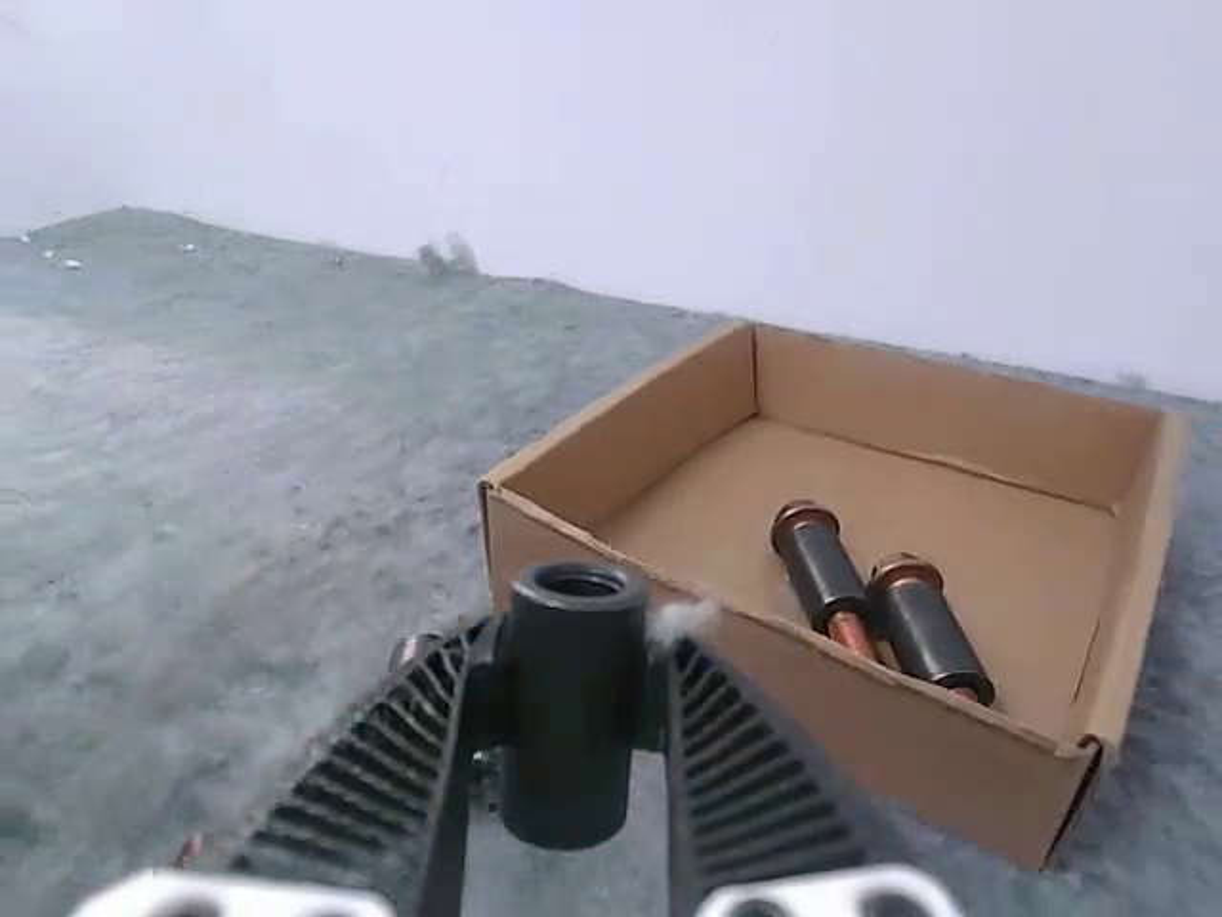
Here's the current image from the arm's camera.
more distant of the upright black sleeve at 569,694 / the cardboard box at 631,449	the cardboard box
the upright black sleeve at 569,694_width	1.8 cm
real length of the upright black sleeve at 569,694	3.7 cm
